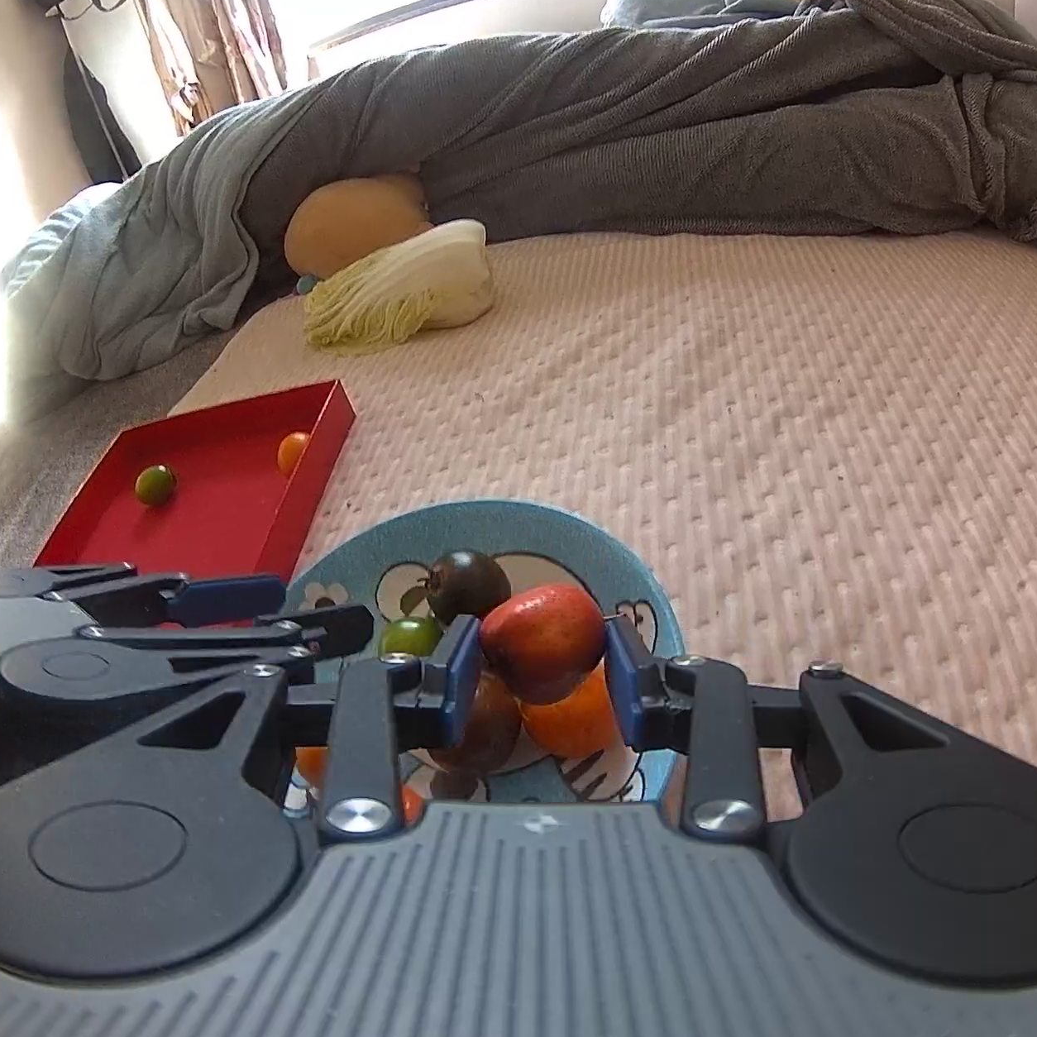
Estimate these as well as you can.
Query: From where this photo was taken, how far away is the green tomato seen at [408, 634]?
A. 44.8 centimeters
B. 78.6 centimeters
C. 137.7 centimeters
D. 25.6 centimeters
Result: D
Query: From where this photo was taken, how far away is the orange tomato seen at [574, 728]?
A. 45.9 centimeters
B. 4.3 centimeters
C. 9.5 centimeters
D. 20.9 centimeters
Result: D
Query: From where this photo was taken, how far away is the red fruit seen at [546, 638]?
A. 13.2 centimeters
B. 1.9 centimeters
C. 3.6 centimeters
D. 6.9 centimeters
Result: A
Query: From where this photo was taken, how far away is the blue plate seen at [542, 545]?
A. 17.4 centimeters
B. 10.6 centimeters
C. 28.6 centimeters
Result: C
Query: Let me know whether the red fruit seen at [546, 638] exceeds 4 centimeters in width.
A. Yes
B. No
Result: B
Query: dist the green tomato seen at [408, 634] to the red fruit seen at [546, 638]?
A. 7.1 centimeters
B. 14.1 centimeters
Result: B
